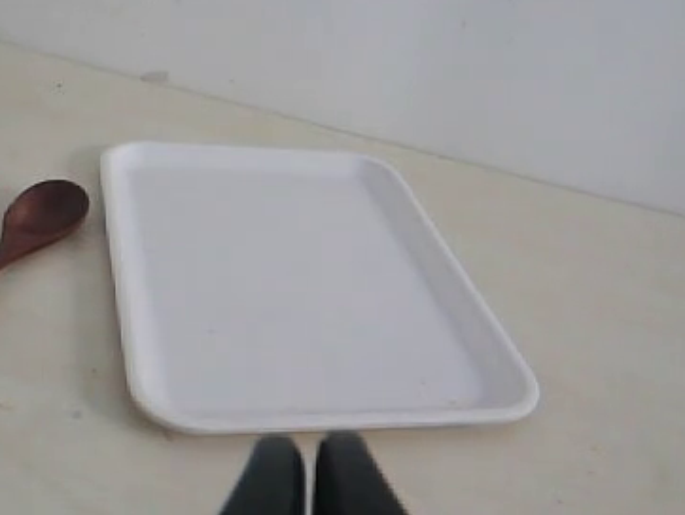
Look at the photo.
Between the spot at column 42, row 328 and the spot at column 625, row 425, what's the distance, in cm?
28.5 cm

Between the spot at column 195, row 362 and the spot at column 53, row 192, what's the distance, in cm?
14.7 cm

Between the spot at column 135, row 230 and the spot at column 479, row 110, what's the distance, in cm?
27.9 cm

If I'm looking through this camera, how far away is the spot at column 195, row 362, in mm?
431 mm

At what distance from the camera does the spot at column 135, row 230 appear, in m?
0.520 m

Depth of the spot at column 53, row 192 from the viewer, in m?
0.510 m

